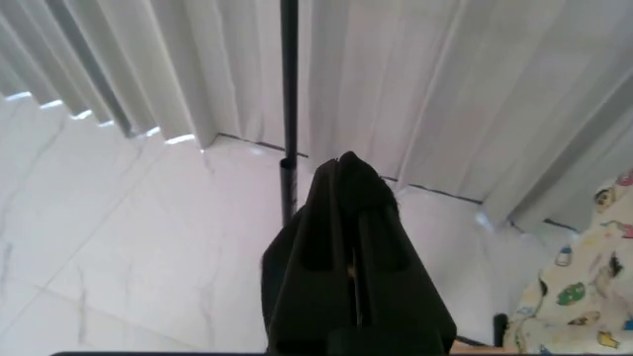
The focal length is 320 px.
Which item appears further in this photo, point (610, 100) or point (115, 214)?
point (115, 214)

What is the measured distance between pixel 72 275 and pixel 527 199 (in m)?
1.79

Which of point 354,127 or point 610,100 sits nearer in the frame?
point 610,100

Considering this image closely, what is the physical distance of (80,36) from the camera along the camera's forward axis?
4.174 feet

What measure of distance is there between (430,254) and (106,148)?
157.0 centimetres

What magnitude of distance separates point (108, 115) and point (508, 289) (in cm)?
196.9

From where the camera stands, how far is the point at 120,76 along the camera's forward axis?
4.555 ft

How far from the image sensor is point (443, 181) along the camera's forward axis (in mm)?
1449

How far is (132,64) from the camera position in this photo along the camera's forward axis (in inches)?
51.66

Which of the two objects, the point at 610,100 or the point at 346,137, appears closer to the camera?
the point at 610,100

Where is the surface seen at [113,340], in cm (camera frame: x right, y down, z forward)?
(-65.7, 53.0, 104.1)

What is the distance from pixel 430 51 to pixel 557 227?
38.83 inches

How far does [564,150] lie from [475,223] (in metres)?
0.44

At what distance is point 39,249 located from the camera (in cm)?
122.1

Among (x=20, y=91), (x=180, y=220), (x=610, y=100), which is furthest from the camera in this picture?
(x=20, y=91)

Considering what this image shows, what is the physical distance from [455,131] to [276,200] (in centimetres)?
79.3

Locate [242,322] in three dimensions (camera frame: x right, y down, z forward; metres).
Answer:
(-0.244, 0.494, 1.099)

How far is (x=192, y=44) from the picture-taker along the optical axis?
4.091 feet

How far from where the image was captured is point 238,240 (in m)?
1.29

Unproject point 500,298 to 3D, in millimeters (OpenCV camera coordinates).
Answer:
(700, 447, 1195)

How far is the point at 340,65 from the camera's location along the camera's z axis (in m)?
1.19

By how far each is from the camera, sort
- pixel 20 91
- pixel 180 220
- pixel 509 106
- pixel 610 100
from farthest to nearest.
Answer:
pixel 20 91, pixel 180 220, pixel 509 106, pixel 610 100

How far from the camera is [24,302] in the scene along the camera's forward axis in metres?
1.10
